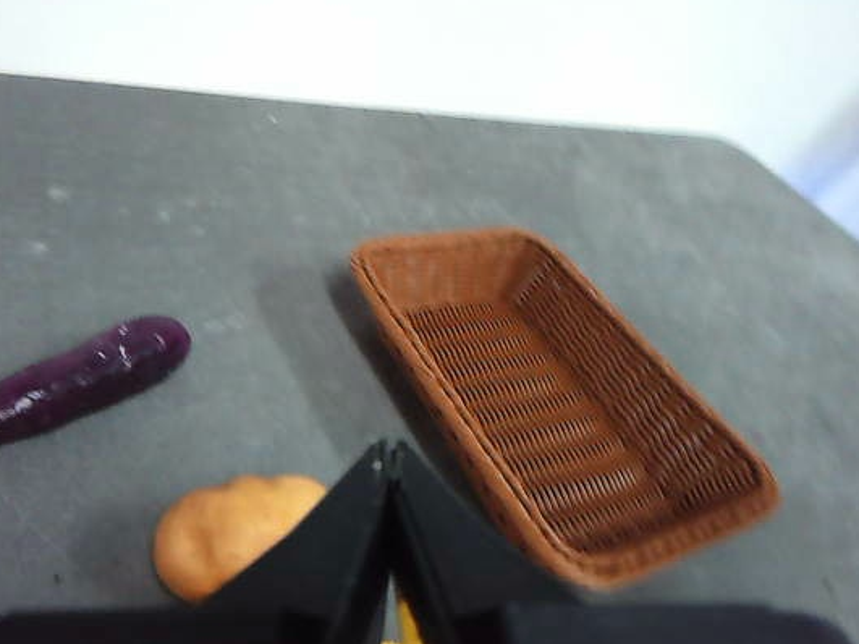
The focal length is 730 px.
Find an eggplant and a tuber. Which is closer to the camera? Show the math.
Eggplant: pixel (62, 385), depth ~ 41.3 cm
Tuber: pixel (232, 528), depth ~ 34.9 cm
Depths: 34.9 < 41.3
Closer: tuber
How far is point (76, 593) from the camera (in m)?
0.363
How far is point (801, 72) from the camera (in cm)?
106.1
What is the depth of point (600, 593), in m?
0.446
